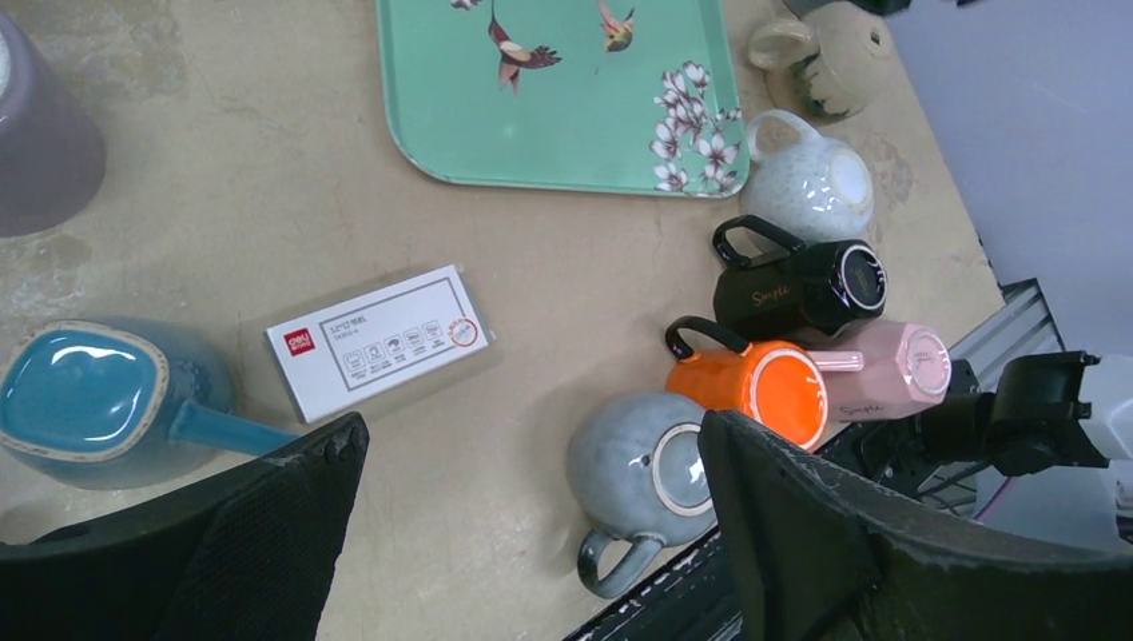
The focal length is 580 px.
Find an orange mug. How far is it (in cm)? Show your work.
Location: (748, 379)
Edge pixels: (666, 342), (826, 406)
Apparent size = √((826 - 666)² + (406 - 342)²) = 172 px
Physical size ≈ 12.1 cm
Depth = focal length × physical size / apparent size = 580 × 12.1 / 172 = 40.8 cm
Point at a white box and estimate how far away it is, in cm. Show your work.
Location: (374, 341)
Edge pixels: (285, 379), (470, 299)
Apparent size = √((470 - 285)² + (379 - 299)²) = 202 px
Physical size ≈ 11.1 cm
Depth = focal length × physical size / apparent size = 580 × 11.1 / 202 = 31.9 cm
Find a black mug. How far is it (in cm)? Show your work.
Location: (802, 282)
Edge pixels: (718, 278), (884, 275)
Apparent size = √((884 - 718)² + (278 - 275)²) = 166 px
Physical size ≈ 12.3 cm
Depth = focal length × physical size / apparent size = 580 × 12.3 / 166 = 43.0 cm
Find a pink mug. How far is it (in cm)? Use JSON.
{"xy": [889, 373], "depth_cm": 40.9}
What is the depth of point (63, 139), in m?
0.27
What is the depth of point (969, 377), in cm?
59.4
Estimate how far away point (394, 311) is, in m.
0.33
